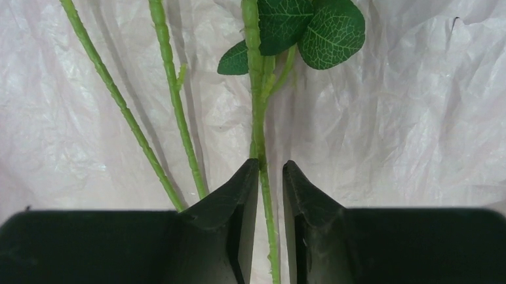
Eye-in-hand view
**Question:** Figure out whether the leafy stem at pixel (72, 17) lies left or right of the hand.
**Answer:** Easy: left.

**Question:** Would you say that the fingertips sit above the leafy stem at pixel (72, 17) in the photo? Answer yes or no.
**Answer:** No.

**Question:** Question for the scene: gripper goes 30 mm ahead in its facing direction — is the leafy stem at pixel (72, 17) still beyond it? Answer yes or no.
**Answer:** yes

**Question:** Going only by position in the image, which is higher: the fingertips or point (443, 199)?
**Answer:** The fingertips are higher in the image.

